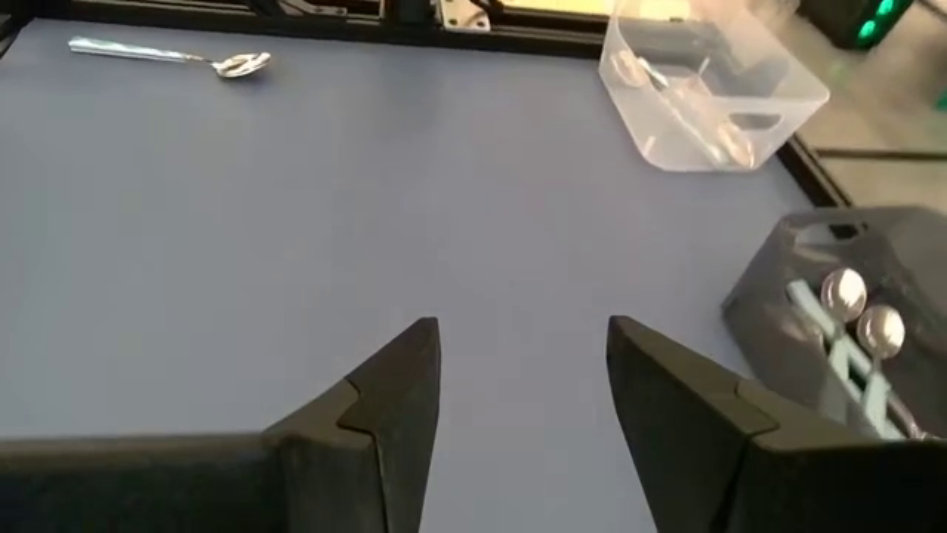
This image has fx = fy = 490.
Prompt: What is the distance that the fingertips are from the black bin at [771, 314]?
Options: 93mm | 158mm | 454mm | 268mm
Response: 268mm

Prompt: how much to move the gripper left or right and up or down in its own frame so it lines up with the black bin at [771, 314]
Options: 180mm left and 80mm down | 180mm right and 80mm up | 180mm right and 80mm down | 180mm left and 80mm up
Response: 180mm right and 80mm down

